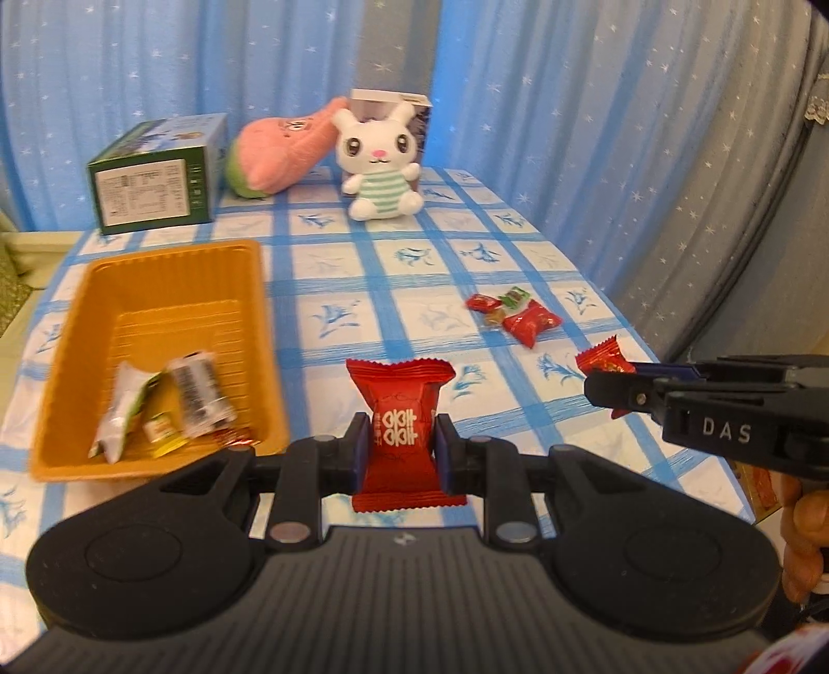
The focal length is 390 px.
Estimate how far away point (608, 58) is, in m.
0.621
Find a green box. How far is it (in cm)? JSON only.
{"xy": [155, 176], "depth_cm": 45.2}
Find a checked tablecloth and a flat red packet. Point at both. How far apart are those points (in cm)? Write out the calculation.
Checked tablecloth: at (331, 280), depth ≈ 47.2 cm
Flat red packet: at (400, 430), depth ≈ 13.6 cm
Gap across the image ≈ 13.0 cm
Depth gap = 47.2 - 13.6 = 33.6 cm
Total distance = √(gap across the image² + depth gap²) = √(13.0² + 33.6²) = 36.0 cm
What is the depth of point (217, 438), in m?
0.287
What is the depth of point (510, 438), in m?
0.344
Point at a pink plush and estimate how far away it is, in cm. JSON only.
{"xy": [282, 150], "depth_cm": 55.7}
